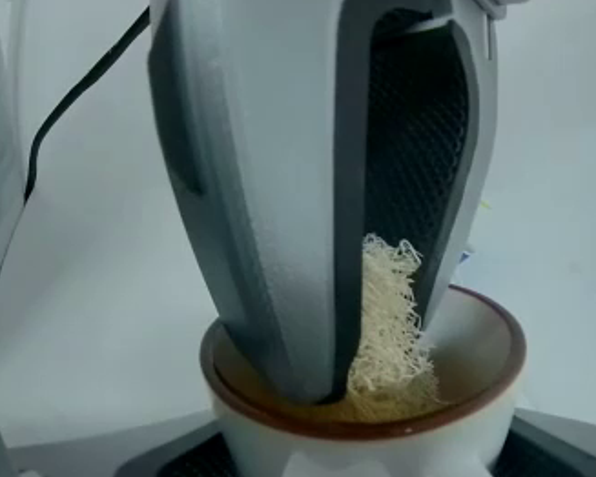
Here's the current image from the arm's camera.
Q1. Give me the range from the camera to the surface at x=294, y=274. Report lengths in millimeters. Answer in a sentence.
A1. The surface at x=294, y=274 sits 54 mm from the camera.

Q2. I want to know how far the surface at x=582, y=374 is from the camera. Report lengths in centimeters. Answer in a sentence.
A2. From the viewpoint of this photo, the surface at x=582, y=374 is 23.4 cm away.

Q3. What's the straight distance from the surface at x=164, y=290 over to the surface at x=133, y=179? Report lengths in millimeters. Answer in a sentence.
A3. The real-world distance between the surface at x=164, y=290 and the surface at x=133, y=179 is approximately 197 mm.

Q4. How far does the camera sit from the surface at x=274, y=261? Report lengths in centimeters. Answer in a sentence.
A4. The range from the camera to the surface at x=274, y=261 is 5.3 cm.

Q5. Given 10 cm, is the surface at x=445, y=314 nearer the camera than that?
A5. Yes.

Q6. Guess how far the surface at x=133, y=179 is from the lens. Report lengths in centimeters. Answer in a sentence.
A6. The surface at x=133, y=179 is at a depth of 43.4 cm.

